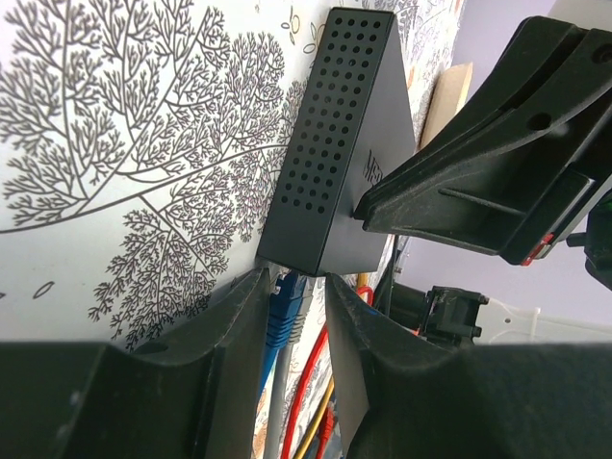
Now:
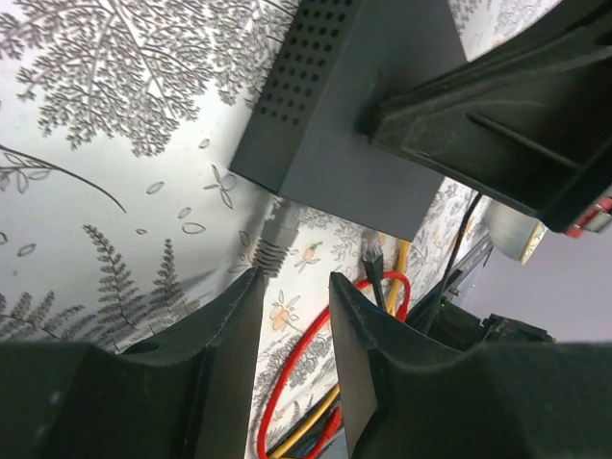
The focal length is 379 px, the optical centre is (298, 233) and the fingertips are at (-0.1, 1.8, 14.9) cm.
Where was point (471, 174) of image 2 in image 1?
[443, 232]
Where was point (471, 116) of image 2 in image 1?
[442, 191]
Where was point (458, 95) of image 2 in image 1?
[432, 180]
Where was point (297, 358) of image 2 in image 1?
[302, 395]
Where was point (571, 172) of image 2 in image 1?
[519, 219]
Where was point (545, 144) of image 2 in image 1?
[498, 202]
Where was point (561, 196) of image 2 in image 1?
[513, 237]
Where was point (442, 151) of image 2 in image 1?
[420, 221]
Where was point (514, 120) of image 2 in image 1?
[471, 186]
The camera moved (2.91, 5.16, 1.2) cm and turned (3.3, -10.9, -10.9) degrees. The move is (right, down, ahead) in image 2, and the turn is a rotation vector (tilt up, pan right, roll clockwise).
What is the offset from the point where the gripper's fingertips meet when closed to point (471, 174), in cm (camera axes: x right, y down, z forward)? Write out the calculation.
Match in image 1: (443, 232)
Lens distortion: small
Without the rotation = (443, 232) rotated by (-3.3, 10.9, 10.9) degrees = (529, 292)
Shift in y = 292 - 174 = 118 px
Pixels from centre = 292 - 233 = 59 px
Depth = (focal length · move down - pixels from centre · move ahead) / shift = (379 · 5.16 - 59 · 1.2) / 118 = (1955.64 - 70.8) / 118 = 1884.84 / 118 = 16.0 cm
Right of the camera = (x - centre x) · depth / focal length = (471 - 298) · 16.0 / 379 = 7.3 cm
Down from the camera = (y - centre y) · depth / focal length = (174 - 233) · 16.0 / 379 = -2.5 cm
Offset = (right, down, depth) - fingertips = (7.3, -2.5, 16.0) - (-0.1, 1.8, 14.9) = (7.4, -4.3, 1.1) cm
If I closed now, would that point be between the fingertips? no
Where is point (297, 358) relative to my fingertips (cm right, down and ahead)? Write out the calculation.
Match in image 1: (302, 395)
Lens distortion: small
Without the rotation = (302, 395) rotated by (-3.3, 10.9, 10.9) degrees = (341, 428)
Shift in y = 428 - 358 = 70 px
Pixels from centre = 428 - 233 = 195 px
Depth = (focal length · move down - pixels from centre · move ahead) / shift = (379 · 5.16 - 195 · 1.2) / 70 = (1955.64 - 234) / 70 = 1721.64 / 70 = 24.6 cm
Right of the camera = (x - centre x) · depth / focal length = (297 - 298) · 24.6 / 379 = -0.1 cm
Down from the camera = (y - centre y) · depth / focal length = (358 - 233) · 24.6 / 379 = 8.1 cm
Offset = (right, down, depth) - fingertips = (-0.1, 8.1, 24.6) - (-0.1, 1.8, 14.9) = (0.0, 6.3, 9.7) cm
If I closed now, would that point be between the fingertips? no
